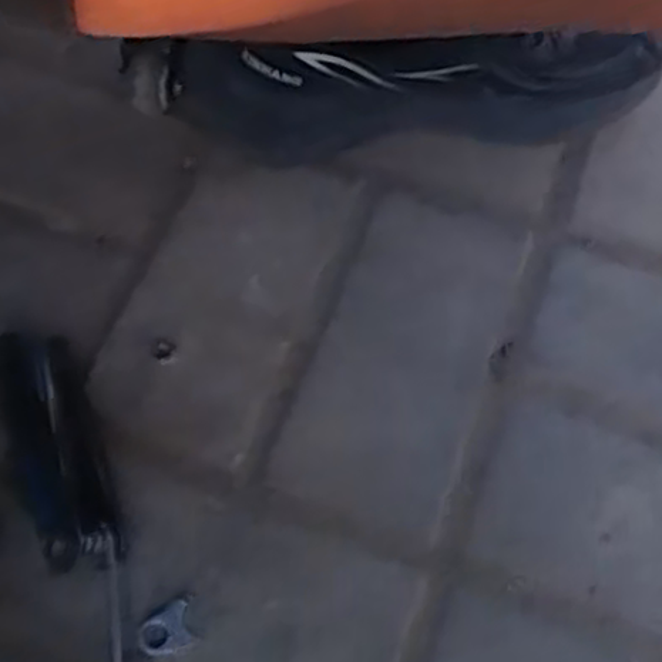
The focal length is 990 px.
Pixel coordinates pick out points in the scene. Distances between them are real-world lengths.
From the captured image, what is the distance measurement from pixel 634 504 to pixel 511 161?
0.696 ft

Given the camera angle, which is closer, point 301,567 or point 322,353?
point 301,567

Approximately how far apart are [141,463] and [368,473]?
0.105 m

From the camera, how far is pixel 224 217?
538mm

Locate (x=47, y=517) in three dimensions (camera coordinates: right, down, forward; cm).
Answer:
(-12.1, 7.9, 42.5)

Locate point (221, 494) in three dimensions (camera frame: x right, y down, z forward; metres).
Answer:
(-0.050, 0.075, 0.455)

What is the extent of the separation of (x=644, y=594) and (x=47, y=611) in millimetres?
264

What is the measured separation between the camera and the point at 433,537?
0.457 meters

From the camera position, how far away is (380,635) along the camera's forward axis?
43.6 cm

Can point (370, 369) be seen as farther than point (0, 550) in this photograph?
Yes

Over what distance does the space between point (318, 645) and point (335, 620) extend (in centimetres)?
1.3

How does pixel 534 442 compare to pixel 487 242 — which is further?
pixel 487 242

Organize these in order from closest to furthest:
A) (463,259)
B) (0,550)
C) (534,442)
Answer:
(0,550), (534,442), (463,259)

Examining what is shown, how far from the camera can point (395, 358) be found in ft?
1.659

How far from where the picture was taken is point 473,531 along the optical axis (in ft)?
1.510

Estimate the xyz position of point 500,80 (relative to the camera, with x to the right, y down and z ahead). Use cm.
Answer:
(8.9, -13.1, 51.8)

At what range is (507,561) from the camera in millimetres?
454

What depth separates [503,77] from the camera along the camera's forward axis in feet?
1.693

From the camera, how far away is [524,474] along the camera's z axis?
0.478m

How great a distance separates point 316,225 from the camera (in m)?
0.534

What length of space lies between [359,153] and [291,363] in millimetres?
141

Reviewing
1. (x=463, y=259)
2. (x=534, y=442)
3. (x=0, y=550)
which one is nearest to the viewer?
(x=0, y=550)

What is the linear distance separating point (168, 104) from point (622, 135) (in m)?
0.265
